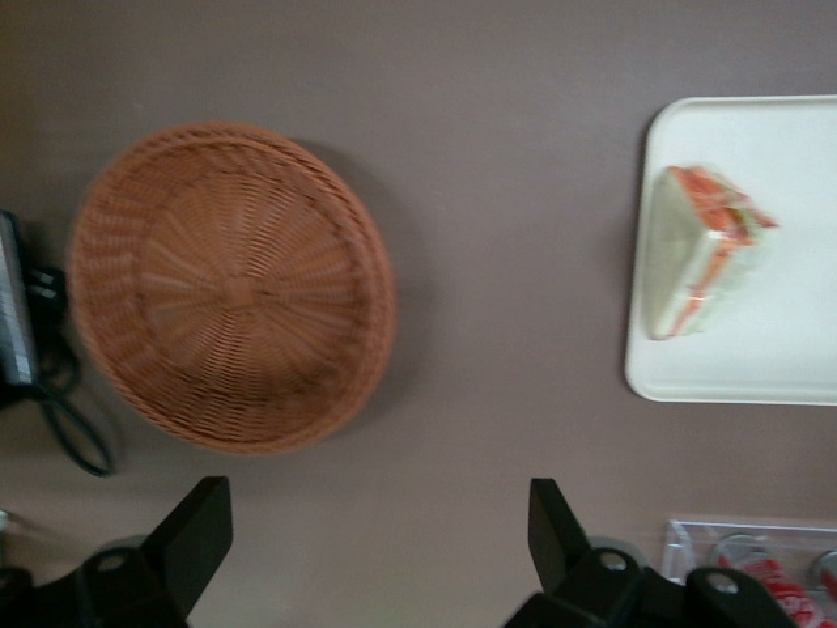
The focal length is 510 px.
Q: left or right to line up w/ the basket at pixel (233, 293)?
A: Left
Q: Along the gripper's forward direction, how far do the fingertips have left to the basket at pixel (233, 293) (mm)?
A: 333 millimeters
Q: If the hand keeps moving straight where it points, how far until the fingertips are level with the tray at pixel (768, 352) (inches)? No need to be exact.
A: 12 inches
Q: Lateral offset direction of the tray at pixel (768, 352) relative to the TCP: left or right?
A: Right
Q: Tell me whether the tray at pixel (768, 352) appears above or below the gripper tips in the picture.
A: Above
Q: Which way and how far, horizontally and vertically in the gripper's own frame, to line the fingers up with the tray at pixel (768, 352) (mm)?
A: Right: 332 millimeters / down: 27 millimeters
